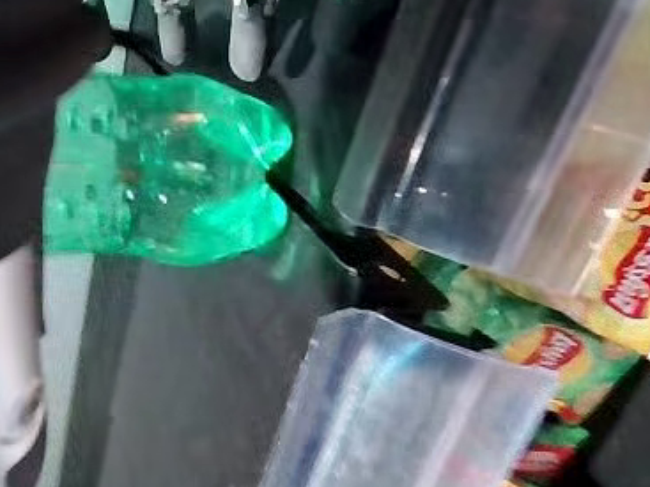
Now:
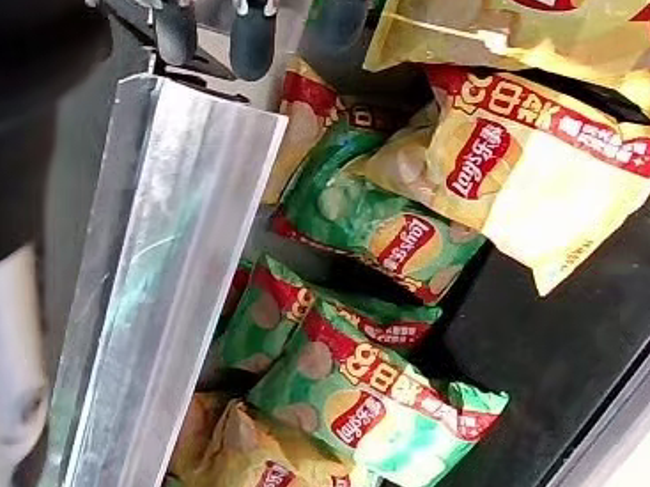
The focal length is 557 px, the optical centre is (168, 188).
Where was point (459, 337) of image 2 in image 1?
[610, 468]
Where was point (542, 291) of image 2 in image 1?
out of view
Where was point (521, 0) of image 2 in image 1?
out of view
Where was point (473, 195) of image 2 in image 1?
[638, 314]
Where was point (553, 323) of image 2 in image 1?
out of view
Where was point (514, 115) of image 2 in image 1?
out of view
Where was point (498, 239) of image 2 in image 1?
out of view
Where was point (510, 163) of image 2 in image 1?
out of view
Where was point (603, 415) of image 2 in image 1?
out of view
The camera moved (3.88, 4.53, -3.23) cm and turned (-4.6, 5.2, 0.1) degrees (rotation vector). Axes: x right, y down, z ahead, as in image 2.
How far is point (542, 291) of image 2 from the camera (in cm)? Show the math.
In image 1: out of view, so can't triangulate
Estimated depth: about 41.5 cm
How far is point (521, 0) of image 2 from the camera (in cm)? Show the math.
In image 1: out of view, so can't triangulate
Estimated depth: about 35.5 cm
